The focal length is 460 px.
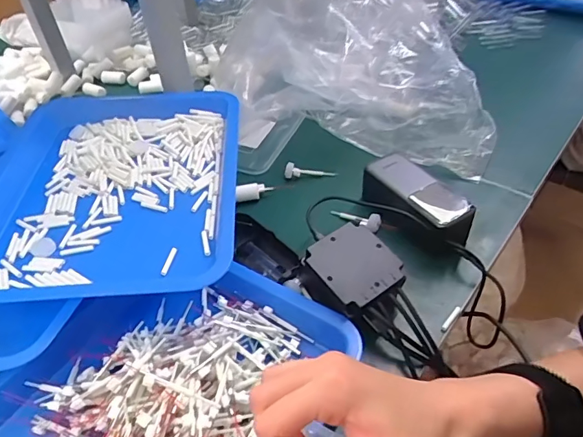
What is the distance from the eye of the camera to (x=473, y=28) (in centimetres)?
82.7

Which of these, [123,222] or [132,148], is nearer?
[123,222]

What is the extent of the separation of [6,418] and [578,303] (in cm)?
155.7

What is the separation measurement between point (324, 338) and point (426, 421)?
18.7cm

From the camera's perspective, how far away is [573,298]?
1.46m

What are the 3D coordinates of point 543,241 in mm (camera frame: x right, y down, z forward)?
(768, 70, 1427)

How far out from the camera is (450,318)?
1.444ft

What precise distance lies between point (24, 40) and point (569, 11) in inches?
42.98

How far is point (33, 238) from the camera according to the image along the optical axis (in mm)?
449

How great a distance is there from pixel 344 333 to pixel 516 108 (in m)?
0.64

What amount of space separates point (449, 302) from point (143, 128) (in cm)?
42.0

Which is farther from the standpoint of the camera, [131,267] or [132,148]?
[132,148]

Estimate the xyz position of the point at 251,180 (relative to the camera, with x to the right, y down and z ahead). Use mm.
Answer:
(-51, -48, 581)

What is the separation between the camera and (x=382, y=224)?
0.51 meters

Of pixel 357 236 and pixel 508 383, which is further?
pixel 357 236

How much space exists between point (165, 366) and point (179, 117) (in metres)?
0.34

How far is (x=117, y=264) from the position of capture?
0.42 meters

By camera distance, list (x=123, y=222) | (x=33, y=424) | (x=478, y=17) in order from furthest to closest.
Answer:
(x=478, y=17) → (x=123, y=222) → (x=33, y=424)

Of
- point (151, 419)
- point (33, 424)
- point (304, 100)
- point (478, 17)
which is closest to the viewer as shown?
point (151, 419)

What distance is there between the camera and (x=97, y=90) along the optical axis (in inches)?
32.30

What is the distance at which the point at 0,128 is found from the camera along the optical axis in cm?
66.6

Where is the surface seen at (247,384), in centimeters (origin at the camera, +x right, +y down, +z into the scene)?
(-3.7, 14.0, 38.6)

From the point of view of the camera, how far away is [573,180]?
1.06 metres
